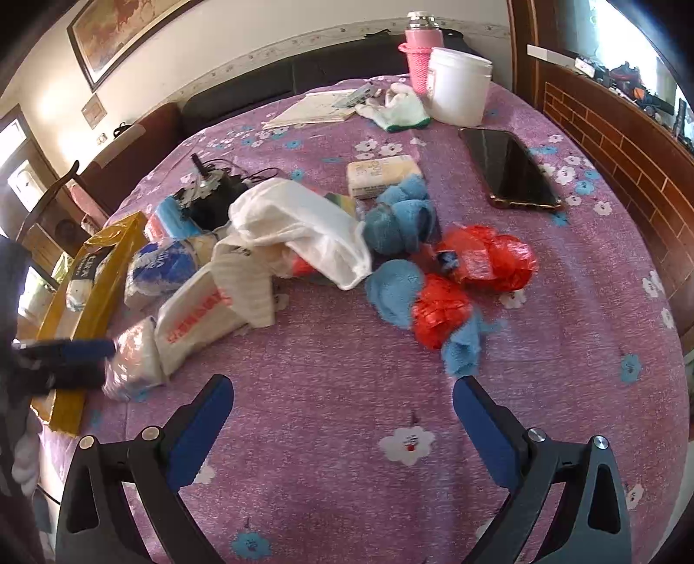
What's the distance from my viewpoint to the spot at pixel (358, 304) in centimetres?
=> 17.3 centimeters.
which one closer to camera, the spot at pixel (145, 203) or the spot at pixel (258, 224)?
=> The spot at pixel (258, 224).
Could you check which is nearer to the camera, the spot at pixel (172, 268) or the spot at pixel (440, 435)?
=> The spot at pixel (440, 435).
the depth at the spot at pixel (161, 247) in centimetres?
=> 20.5 centimeters.
What's the camera's distance to the spot at pixel (365, 473) in centimetres?
=> 11.5 centimeters.
Report the point-to-point distance between the spot at pixel (440, 435) and the spot at pixel (145, 203). Measure in centimetres.
=> 56.6 centimeters.
